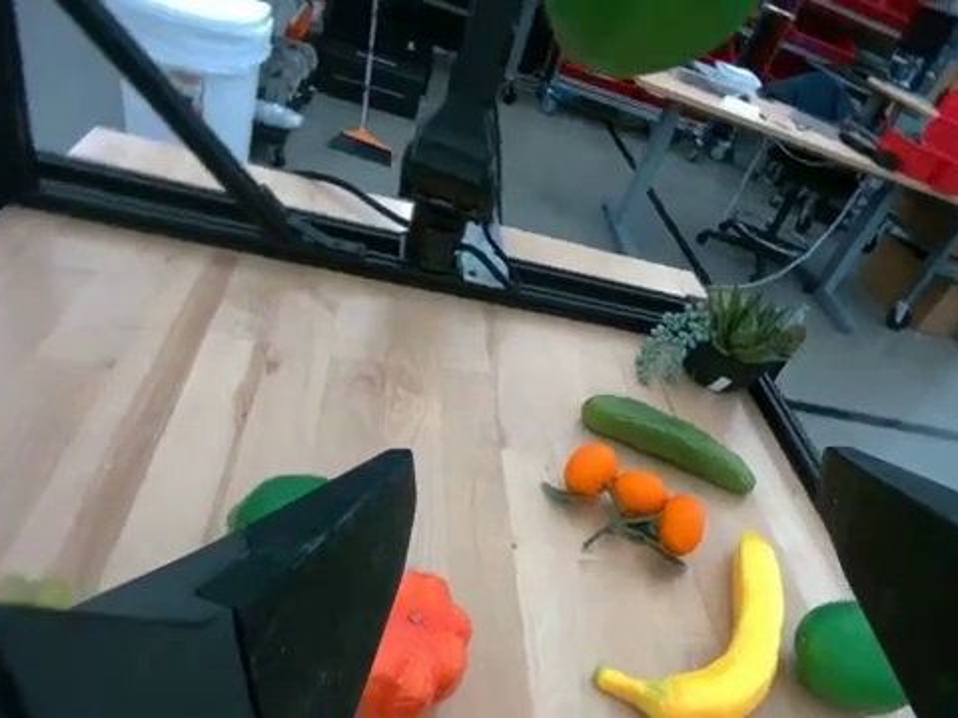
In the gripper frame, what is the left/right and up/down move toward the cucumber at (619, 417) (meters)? 0.045 m right, 0.183 m down
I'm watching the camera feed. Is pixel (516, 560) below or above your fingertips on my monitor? below
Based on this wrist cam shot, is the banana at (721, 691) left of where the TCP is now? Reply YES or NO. NO
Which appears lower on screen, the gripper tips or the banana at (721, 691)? the banana at (721, 691)
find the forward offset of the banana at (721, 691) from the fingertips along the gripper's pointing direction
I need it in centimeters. approximately 18.9 cm
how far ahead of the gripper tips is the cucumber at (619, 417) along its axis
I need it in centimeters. approximately 40.5 cm
